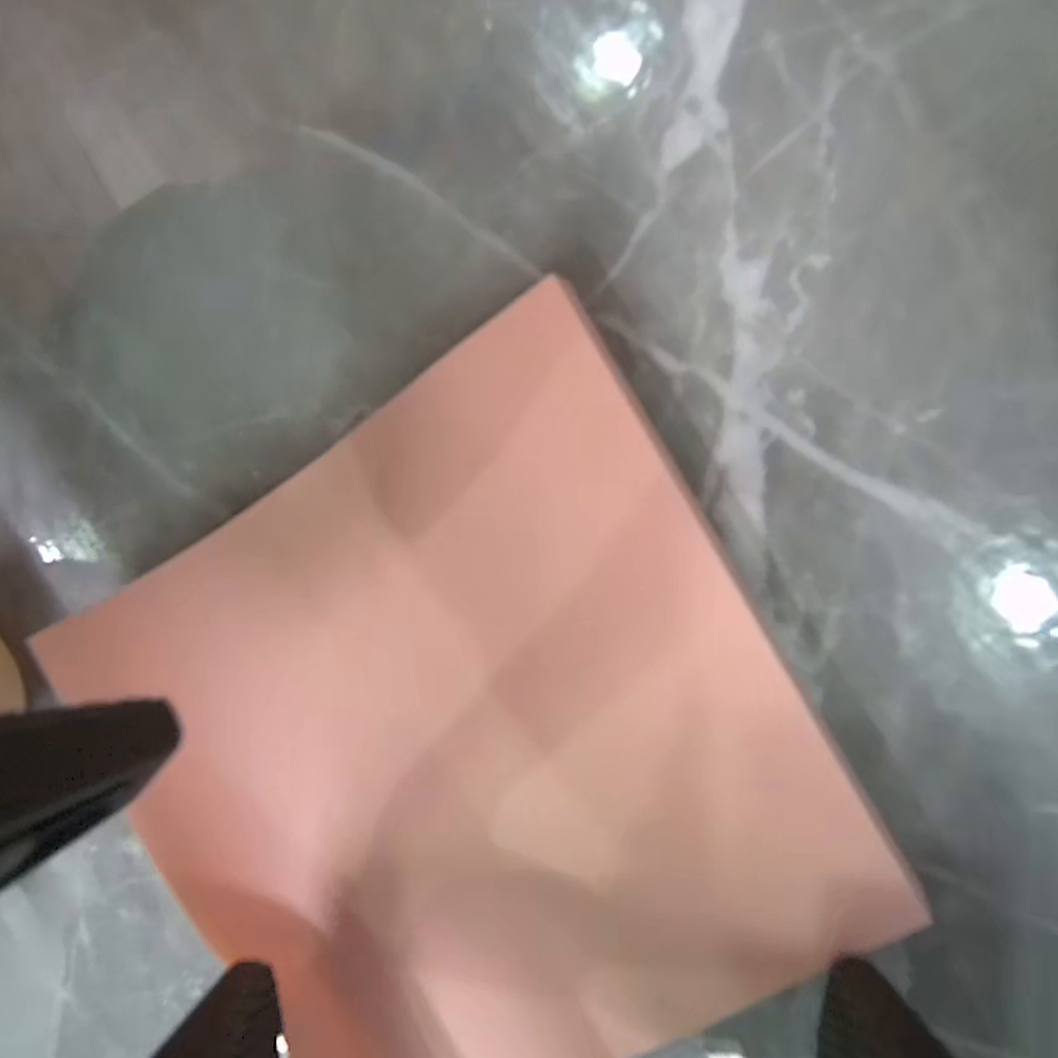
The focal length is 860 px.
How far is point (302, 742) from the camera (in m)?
0.11
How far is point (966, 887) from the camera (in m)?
0.10
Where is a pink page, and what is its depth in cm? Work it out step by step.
Position in the image: (505, 797)
Edges: (192, 917), (744, 597)
Size in the image = √((744 - 192)² + (917 - 597)²) = 638 px
Physical size ≈ 8.4 cm
Depth = focal length · physical size / size in the image = 860 · 8.4 / 638 = 11.3 cm
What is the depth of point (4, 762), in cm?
6.3
